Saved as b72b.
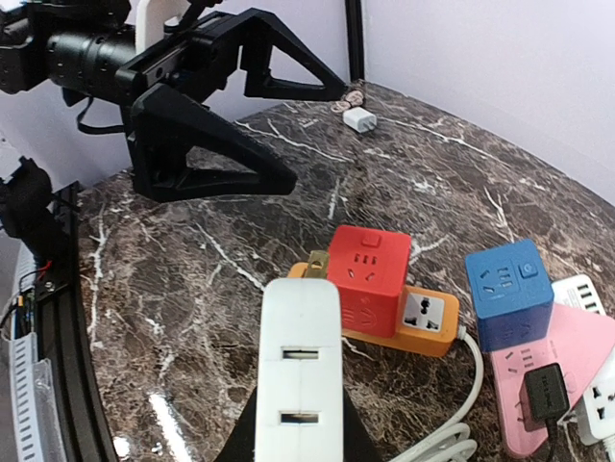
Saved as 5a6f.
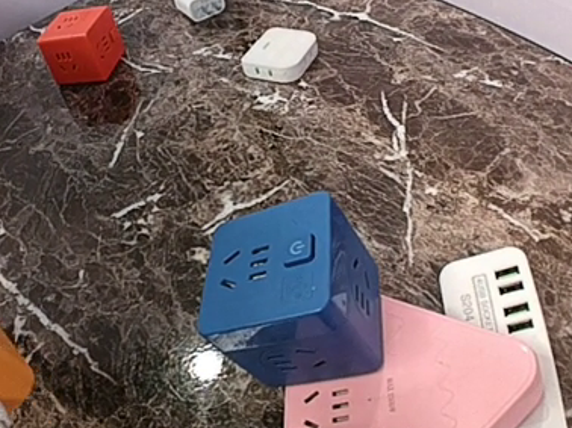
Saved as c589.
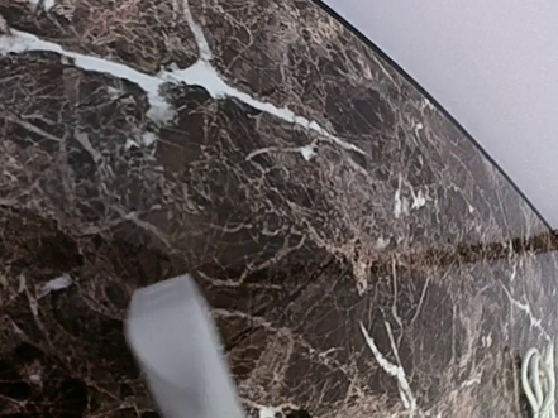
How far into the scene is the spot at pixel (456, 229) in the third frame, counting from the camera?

30.1 cm

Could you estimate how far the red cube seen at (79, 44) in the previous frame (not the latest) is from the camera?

44.4 cm

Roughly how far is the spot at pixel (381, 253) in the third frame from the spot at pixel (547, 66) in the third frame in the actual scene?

23.5 cm

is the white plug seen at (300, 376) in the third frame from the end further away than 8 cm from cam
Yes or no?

no

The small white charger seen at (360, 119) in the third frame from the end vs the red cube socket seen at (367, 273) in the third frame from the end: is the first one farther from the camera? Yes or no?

yes

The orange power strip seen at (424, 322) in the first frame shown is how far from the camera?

25.2 cm

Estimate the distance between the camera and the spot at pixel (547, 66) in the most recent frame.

30.2 cm

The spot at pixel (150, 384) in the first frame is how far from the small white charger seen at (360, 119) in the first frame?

49.6 cm

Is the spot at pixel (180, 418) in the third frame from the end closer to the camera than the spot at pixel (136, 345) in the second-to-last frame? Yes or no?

yes

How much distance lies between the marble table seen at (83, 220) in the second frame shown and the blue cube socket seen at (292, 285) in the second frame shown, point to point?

22.5 cm

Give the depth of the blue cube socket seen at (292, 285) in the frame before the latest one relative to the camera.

19.4 cm

